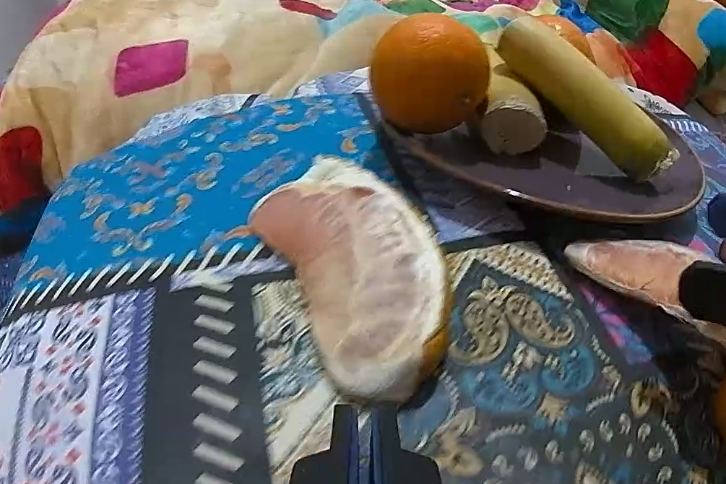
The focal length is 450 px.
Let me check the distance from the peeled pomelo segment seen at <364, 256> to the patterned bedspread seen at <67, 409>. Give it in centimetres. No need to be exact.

About 12 cm

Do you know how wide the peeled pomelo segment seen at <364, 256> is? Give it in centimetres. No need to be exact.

About 5 cm

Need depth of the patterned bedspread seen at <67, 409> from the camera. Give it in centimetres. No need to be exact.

About 12 cm

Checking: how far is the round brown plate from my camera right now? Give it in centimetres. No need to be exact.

About 21 cm

